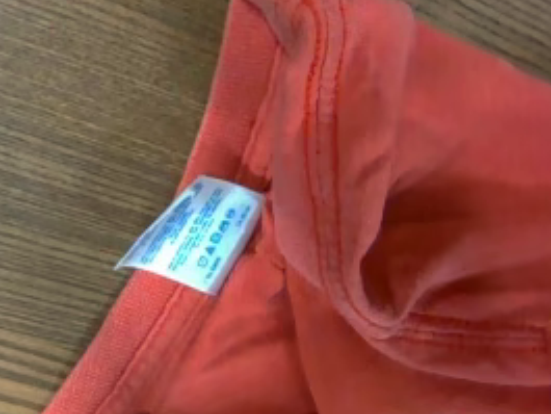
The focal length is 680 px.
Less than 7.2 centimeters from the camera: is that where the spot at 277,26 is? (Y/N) N
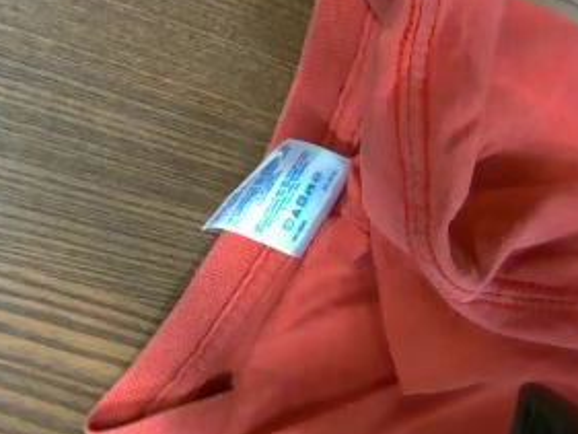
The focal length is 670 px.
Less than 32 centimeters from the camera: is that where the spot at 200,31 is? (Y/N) Y
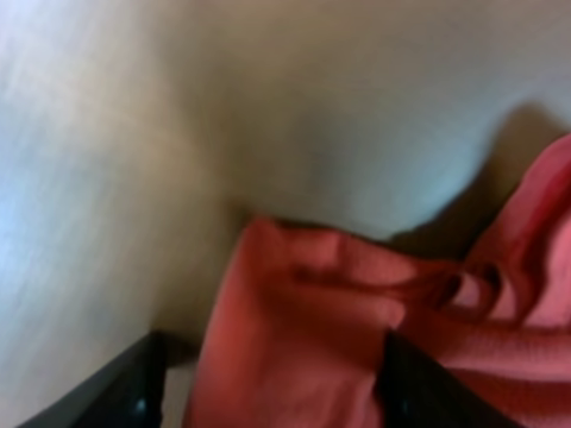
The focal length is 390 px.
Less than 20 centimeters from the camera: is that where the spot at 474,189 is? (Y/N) Y
